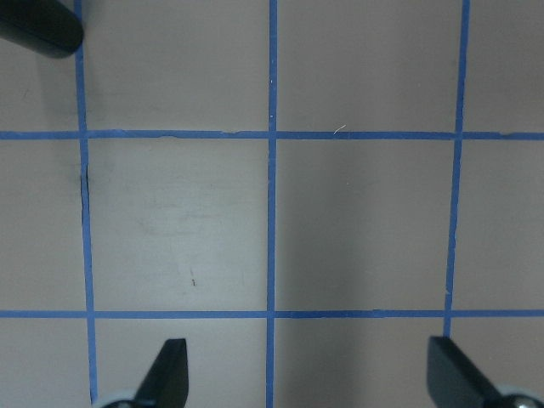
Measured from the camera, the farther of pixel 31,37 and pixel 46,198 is pixel 46,198.
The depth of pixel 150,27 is 488 millimeters.
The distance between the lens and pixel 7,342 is 528 millimeters.
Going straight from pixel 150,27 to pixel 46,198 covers 256 millimeters.
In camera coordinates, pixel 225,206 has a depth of 513 millimeters.
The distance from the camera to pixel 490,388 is 111 millimeters.
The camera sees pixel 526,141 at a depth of 511 millimeters.
